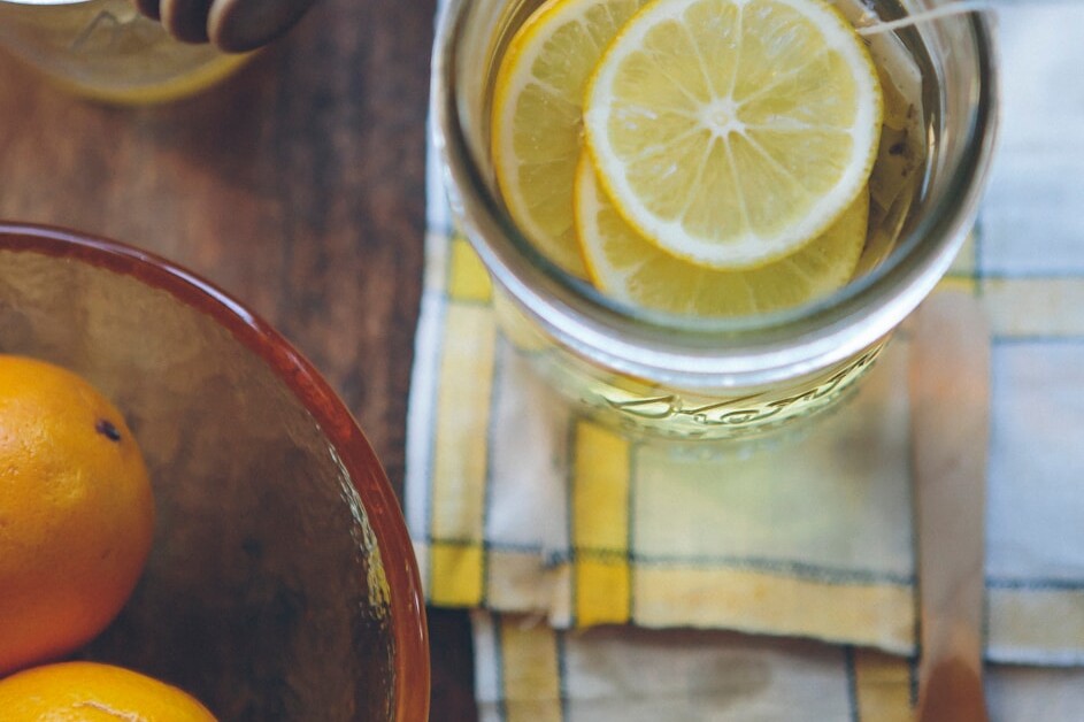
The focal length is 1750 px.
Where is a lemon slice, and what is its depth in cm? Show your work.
Position in the image: (702, 283)
Edge pixels: (583, 251), (852, 274)
Size in pixels = √((852 - 583)² + (274 - 251)²) = 270 px
True size ≈ 5.2 cm
Distance from the camera = focal length × true size / size in pixels = 1750 × 5.2 / 270 = 33.7 cm
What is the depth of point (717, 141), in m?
0.337
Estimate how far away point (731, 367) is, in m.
0.315
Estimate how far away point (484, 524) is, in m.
0.396
